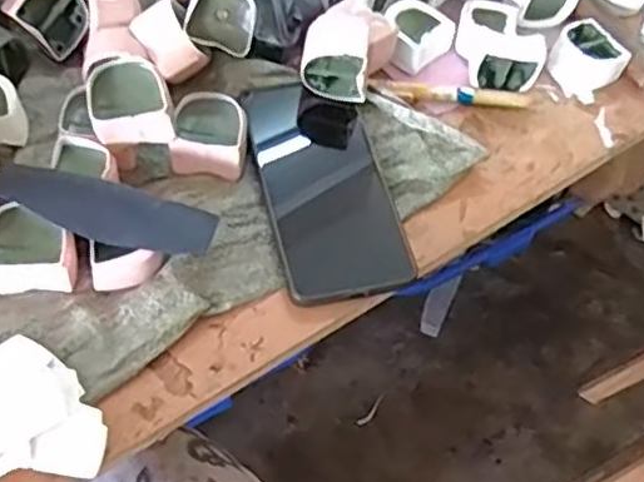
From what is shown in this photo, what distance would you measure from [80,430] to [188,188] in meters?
0.171

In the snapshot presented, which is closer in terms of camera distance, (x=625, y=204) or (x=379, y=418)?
(x=379, y=418)

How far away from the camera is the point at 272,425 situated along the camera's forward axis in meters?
1.138

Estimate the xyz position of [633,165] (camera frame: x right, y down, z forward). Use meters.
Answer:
(0.473, -0.112, 1.218)

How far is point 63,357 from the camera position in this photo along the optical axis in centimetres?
41.4

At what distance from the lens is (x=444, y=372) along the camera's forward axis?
1.227m

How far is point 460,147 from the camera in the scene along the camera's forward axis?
51.3 cm

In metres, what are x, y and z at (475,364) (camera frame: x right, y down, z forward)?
(0.243, 0.198, 1.236)

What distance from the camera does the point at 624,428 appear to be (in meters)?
1.170

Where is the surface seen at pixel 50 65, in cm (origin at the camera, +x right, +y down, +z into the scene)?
(-18.8, -12.1, 53.9)

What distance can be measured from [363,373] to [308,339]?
777 millimetres

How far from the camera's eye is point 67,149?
479mm

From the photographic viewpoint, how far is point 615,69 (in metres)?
0.576

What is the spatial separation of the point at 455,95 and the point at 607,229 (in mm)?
934

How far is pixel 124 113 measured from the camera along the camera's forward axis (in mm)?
456

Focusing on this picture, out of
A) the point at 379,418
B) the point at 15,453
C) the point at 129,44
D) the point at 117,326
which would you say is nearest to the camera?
the point at 15,453

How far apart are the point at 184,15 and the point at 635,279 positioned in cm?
107.3

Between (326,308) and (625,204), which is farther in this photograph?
(625,204)

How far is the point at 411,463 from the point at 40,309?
81.4 centimetres

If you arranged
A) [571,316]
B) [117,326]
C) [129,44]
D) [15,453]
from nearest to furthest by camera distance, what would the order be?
1. [15,453]
2. [117,326]
3. [129,44]
4. [571,316]

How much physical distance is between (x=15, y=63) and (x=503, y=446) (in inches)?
35.59

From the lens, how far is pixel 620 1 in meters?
0.626

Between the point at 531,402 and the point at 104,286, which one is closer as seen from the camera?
the point at 104,286
